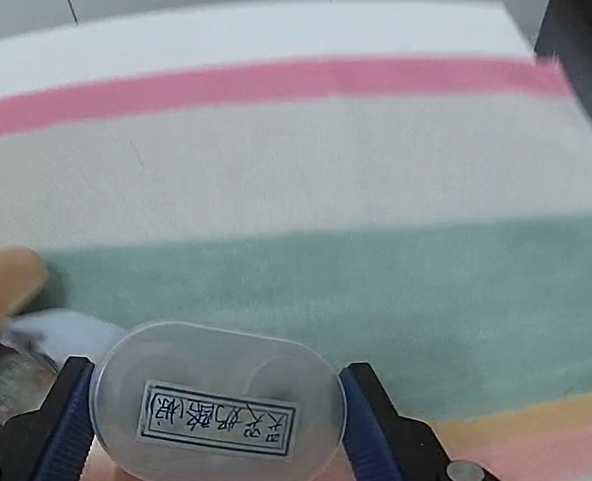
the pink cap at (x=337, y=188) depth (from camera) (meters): Not in this picture.
pixel of the box: (x=217, y=405)
